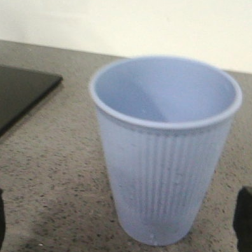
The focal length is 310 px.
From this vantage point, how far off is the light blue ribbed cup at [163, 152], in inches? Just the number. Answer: 6.0
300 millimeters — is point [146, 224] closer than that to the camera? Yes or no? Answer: yes
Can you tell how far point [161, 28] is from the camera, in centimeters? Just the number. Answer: 43.8
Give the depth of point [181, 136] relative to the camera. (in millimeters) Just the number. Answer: 144
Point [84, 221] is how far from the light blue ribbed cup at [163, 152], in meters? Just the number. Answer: 0.106
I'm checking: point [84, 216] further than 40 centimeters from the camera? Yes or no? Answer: no
